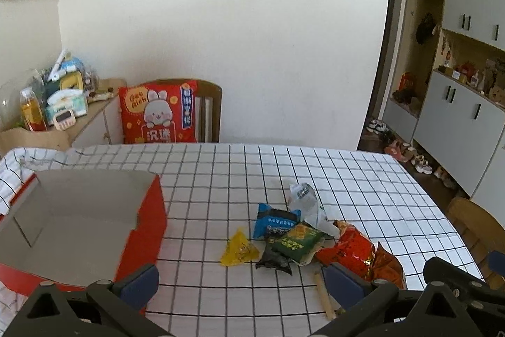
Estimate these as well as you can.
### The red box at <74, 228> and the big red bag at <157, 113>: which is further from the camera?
the big red bag

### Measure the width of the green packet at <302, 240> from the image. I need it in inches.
2.1 inches

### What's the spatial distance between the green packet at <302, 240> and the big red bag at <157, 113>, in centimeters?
90.4 centimeters

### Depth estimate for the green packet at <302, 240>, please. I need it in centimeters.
37.6 centimeters

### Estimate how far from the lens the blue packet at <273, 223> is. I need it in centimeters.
41.7 centimeters

